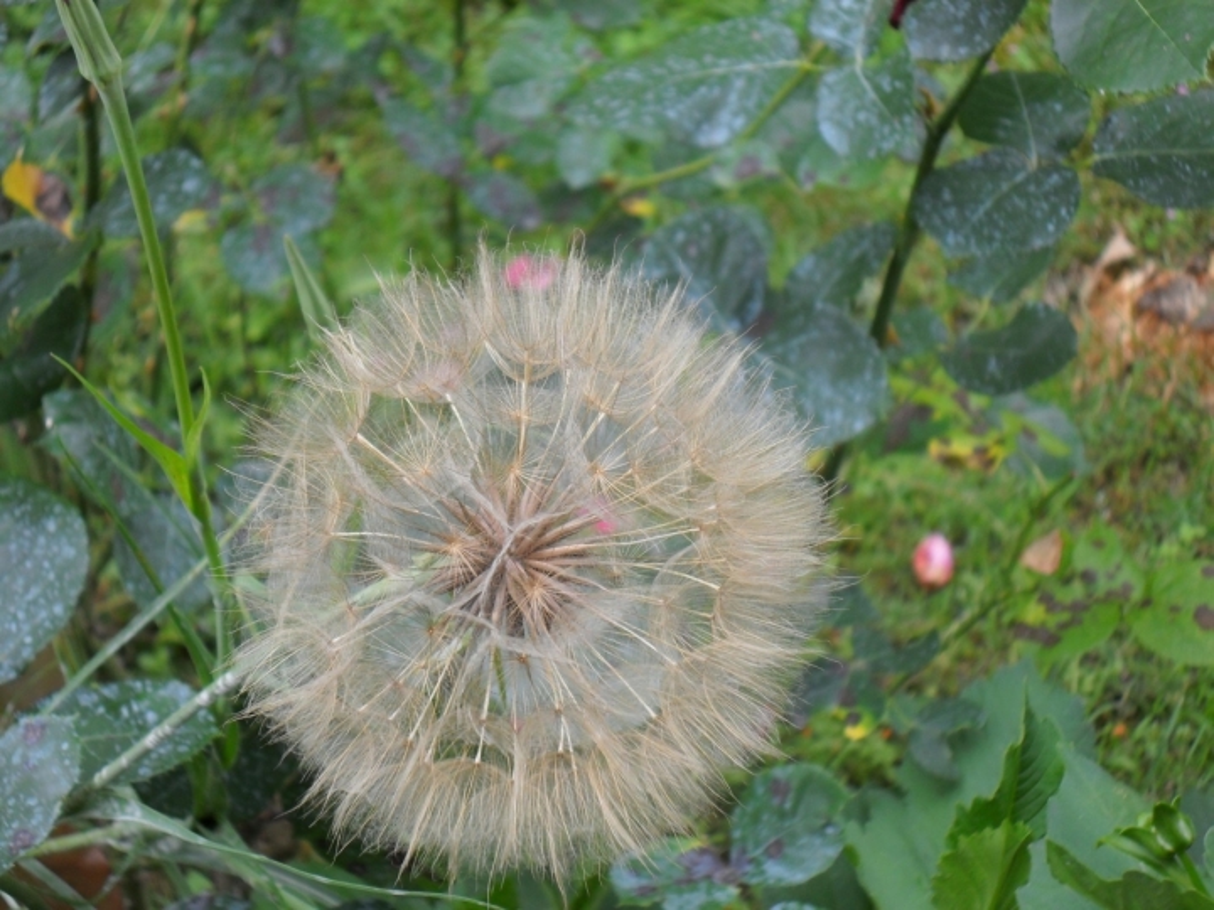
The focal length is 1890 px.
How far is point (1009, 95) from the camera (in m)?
0.399
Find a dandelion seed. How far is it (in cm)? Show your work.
Location: (531, 570)
Endpoints: (451, 873), (602, 272)
Apparent span = √((602 - 451)² + (873 - 272)²) = 620 px
True span ≈ 11.6 cm
Distance = focal length × true span / apparent span = 1890 × 11.6 / 620 = 35.4 cm
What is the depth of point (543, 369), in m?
0.366
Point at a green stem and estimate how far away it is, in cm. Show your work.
Location: (909, 216)
Endpoints: (872, 337), (990, 51)
Apparent span = √((990 - 872)² + (337 - 51)²) = 309 px
True span ≈ 7.0 cm
Distance = focal length × true span / apparent span = 1890 × 7.0 / 309 = 42.8 cm
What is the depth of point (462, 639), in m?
0.345
